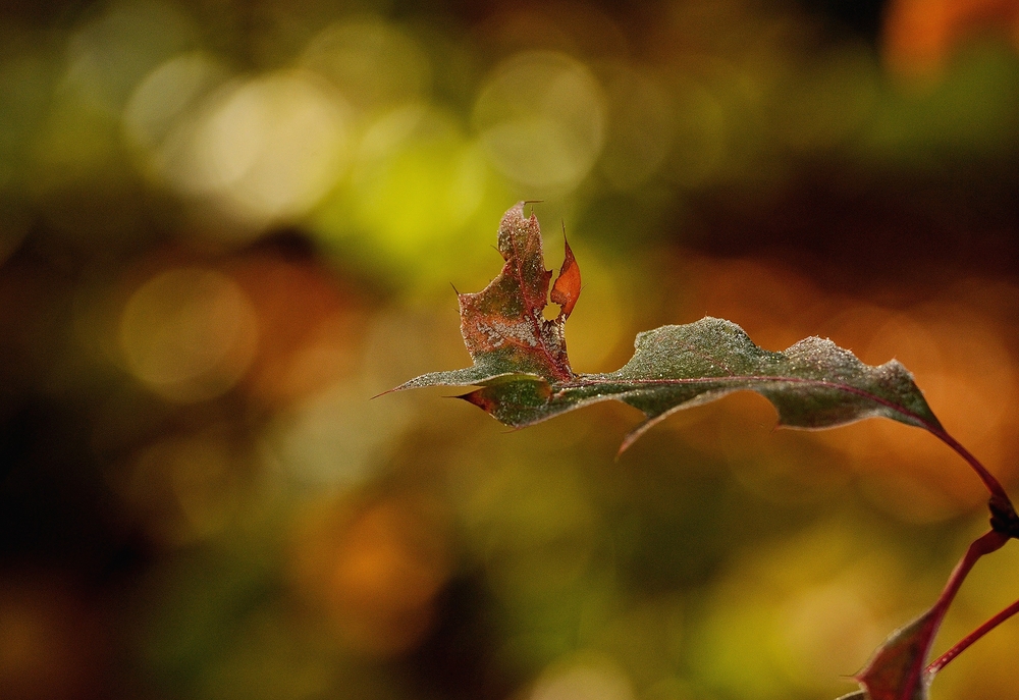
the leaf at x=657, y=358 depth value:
20.0 centimeters
